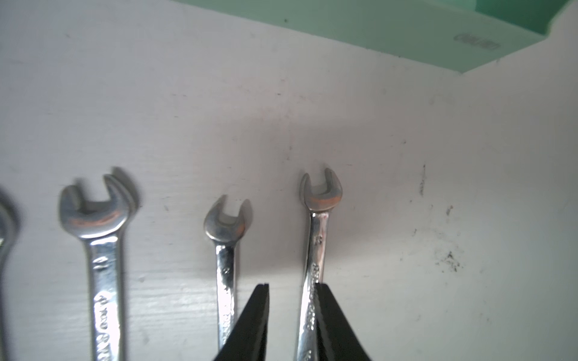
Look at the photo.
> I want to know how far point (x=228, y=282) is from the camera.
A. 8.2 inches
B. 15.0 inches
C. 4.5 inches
C. 4.5 inches
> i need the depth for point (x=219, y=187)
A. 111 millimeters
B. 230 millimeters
A. 111 millimeters
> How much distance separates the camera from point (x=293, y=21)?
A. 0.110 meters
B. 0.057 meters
A. 0.110 meters
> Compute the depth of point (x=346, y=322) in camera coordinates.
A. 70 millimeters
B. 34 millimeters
A. 70 millimeters
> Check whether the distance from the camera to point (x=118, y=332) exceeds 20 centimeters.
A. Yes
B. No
B. No
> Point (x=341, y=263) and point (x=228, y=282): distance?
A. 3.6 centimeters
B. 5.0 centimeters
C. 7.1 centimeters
C. 7.1 centimeters
